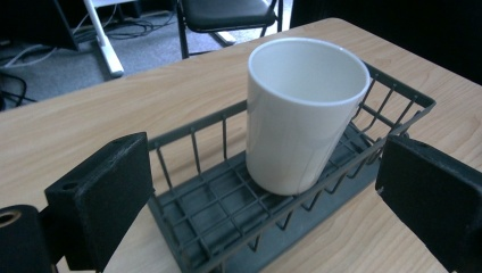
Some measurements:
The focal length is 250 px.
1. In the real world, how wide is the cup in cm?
about 6.7 centimeters
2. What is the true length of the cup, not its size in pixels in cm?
about 11.3 centimeters
